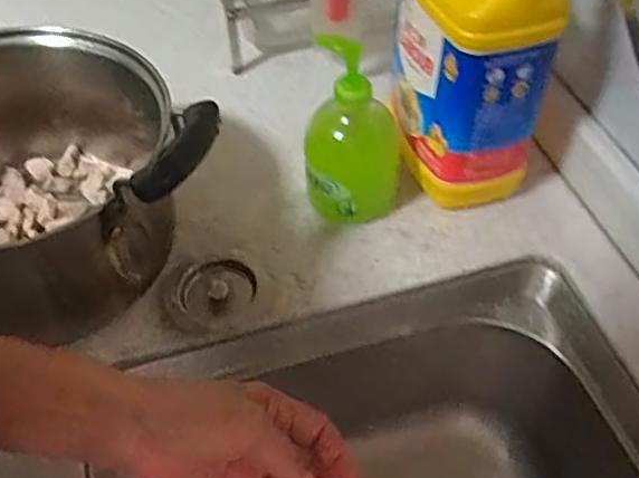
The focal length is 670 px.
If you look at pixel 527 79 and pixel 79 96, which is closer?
pixel 527 79

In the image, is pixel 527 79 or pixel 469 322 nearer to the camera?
pixel 527 79

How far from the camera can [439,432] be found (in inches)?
25.52

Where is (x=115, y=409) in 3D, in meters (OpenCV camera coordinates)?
(-0.105, 0.088, 0.346)

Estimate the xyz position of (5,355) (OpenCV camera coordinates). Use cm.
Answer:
(-16.6, 6.2, 35.5)

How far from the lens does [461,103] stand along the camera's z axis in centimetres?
51.7

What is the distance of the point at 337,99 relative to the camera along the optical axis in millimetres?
535

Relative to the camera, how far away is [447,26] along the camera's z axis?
1.566ft

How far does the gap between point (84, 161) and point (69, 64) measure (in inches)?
3.71

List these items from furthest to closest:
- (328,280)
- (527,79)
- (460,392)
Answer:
(460,392)
(328,280)
(527,79)

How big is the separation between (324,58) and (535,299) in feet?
1.091

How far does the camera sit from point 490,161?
56.4 cm

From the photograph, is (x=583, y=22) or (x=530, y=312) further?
(x=583, y=22)

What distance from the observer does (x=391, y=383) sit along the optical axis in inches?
25.47

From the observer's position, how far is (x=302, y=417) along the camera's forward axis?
0.394 meters

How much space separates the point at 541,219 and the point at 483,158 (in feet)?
0.304

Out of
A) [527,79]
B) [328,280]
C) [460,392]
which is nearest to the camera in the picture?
[527,79]

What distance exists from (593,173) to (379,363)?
267 millimetres

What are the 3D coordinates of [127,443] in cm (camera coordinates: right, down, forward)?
(-9.8, 10.5, 34.4)

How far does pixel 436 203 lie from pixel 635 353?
0.204 metres

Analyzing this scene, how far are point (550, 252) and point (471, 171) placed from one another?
0.103m

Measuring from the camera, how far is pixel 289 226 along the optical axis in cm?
60.2

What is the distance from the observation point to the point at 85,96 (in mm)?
605
